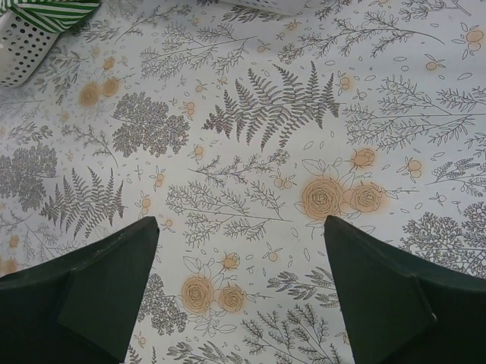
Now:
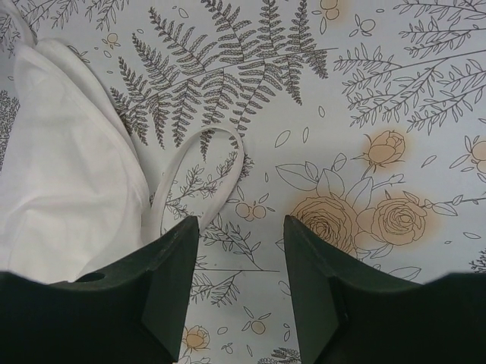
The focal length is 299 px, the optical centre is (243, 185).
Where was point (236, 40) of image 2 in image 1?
[293, 91]
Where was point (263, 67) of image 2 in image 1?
[304, 107]
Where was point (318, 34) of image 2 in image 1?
[336, 95]
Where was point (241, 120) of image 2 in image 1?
[287, 132]
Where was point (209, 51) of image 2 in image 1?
[276, 95]
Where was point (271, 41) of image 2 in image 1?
[311, 94]
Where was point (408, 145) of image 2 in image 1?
[376, 158]
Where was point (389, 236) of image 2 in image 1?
[360, 207]
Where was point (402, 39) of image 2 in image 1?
[379, 104]
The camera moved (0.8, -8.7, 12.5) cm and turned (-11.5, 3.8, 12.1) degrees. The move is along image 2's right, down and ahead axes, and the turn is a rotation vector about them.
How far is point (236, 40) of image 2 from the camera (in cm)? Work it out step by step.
In image 1: (293, 91)
Lens distortion: small
Without the rotation = (293, 91) rotated by (11.5, -3.8, -12.1) degrees = (247, 14)
Shift in y = 14 - 40 = -26 px
Pixels from centre = 14 - 185 = -171 px
Depth = (focal length × move down - pixels from centre × move ahead) / shift = (299 × (-8.7) - (-171) × 12.5) / (-26) = (-2601.3 - (-2137.5)) / (-26) = -463.8 / (-26) = 17.8 cm
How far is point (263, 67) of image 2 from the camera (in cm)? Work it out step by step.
In image 1: (304, 107)
Lens distortion: small
Without the rotation = (304, 107) rotated by (11.5, -3.8, -12.1) degrees = (262, 30)
Shift in y = 30 - 67 = -37 px
Pixels from centre = 30 - 185 = -155 px
Depth = (focal length × move down - pixels from centre × move ahead) / shift = (299 × (-8.7) - (-155) × 12.5) / (-37) = (-2601.3 - (-1937.5)) / (-37) = -663.8 / (-37) = 17.9 cm
